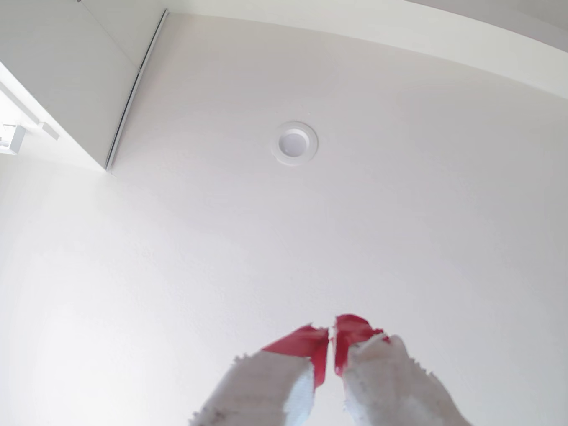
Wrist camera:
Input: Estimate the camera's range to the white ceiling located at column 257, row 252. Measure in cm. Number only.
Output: 98.1
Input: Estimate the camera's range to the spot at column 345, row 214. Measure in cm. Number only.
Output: 98.9
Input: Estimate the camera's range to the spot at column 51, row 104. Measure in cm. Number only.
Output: 79.1
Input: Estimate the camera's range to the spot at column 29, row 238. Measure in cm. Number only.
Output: 102.3
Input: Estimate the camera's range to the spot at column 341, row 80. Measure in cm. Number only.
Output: 106.6
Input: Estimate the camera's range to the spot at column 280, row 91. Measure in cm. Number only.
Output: 106.7
